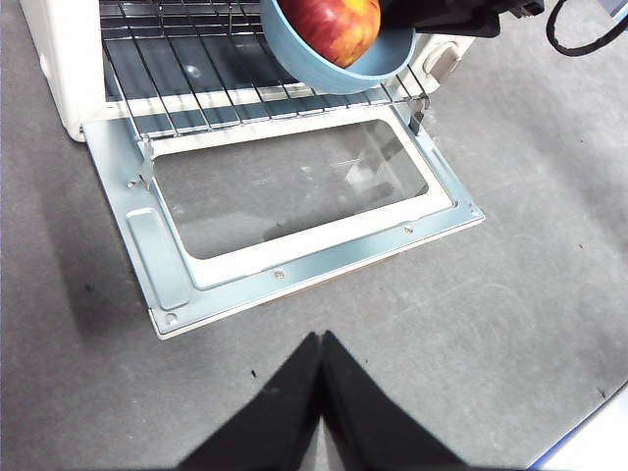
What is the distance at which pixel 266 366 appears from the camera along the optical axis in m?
0.317

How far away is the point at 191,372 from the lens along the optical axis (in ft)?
0.978

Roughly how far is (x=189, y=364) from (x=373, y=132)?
11.85 inches

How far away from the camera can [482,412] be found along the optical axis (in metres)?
0.358

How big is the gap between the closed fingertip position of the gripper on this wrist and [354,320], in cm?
24.0

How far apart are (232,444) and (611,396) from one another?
0.455 metres

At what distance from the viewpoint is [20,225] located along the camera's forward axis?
0.306 meters

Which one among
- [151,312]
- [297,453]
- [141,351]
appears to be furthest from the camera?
[141,351]

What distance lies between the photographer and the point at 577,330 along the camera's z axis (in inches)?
17.19

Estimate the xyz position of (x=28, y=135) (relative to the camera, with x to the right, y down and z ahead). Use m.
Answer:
(-0.222, -0.076, 0.340)

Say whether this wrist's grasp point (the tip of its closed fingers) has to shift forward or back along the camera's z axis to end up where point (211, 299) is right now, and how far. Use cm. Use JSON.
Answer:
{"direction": "forward", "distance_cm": 15.4}

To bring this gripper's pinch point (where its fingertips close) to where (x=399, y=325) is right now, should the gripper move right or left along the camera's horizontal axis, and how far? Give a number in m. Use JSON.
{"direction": "right", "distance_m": 0.064}

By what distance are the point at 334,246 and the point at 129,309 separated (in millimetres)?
148

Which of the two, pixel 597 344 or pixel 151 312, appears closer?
pixel 151 312

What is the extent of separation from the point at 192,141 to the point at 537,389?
0.353 meters

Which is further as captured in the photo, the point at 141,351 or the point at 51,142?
the point at 51,142

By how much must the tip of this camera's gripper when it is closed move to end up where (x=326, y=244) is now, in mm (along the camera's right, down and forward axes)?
(3, -23, 202)

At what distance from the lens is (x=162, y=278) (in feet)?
0.900

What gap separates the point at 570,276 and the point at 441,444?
0.470 metres

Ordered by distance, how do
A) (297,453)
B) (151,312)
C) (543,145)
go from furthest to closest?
1. (543,145)
2. (151,312)
3. (297,453)

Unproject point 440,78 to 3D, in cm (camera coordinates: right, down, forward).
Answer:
(11.9, -15.7, 44.7)

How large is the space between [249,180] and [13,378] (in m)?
0.220

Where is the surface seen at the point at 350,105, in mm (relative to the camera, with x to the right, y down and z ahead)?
(27, -122, 415)

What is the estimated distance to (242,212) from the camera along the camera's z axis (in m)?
0.372

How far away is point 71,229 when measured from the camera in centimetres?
31.7

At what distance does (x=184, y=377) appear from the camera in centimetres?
29.5

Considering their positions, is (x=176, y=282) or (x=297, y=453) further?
(x=176, y=282)
